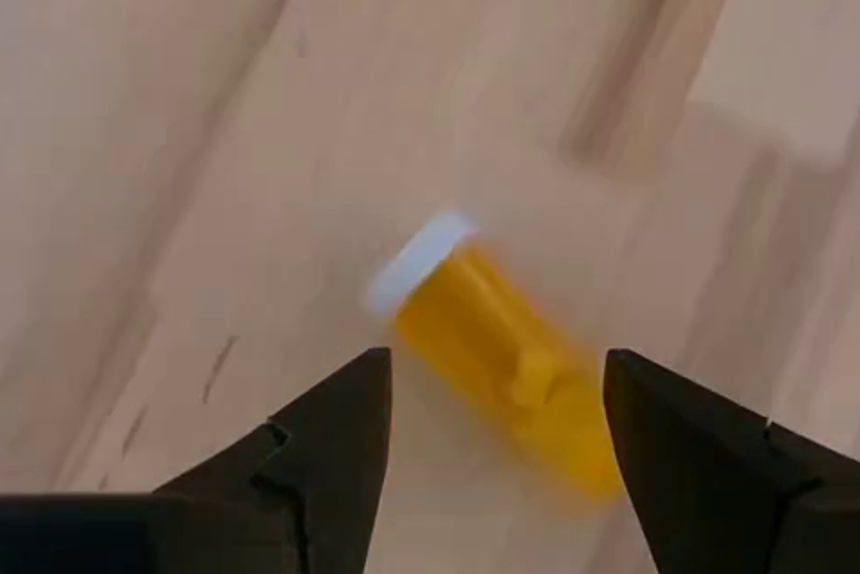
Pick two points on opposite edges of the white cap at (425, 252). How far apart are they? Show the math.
Physical size: about 3.0 cm
Edge pixels: (368, 311), (462, 216)
Size in pixels = sqrt((462 - 368)^2 + (311 - 216)^2) = 134 px
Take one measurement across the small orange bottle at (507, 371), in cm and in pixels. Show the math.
Physical size: about 2.3 cm
Edge pixels: (476, 405), (550, 326)
Size in pixels = sqrt((550 - 476)^2 + (405 - 326)^2) = 108 px
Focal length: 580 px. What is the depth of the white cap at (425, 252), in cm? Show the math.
Depth = focal length * physical size / size in pixels = 580 * 3.0 / 134 = 13.0 cm
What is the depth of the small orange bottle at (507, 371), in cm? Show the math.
Depth = focal length * physical size / size in pixels = 580 * 2.3 / 108 = 12.4 cm
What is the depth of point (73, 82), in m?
0.13
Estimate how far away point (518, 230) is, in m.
0.13
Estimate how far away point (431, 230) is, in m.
0.13
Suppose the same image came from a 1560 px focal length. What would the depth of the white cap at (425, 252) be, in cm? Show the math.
Depth = focal length * physical size / size in pixels = 1560 * 3.0 / 134 = 34.9 cm
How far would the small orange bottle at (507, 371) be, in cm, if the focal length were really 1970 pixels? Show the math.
Depth = focal length * physical size / size in pixels = 1970 * 2.3 / 108 = 42.0 cm
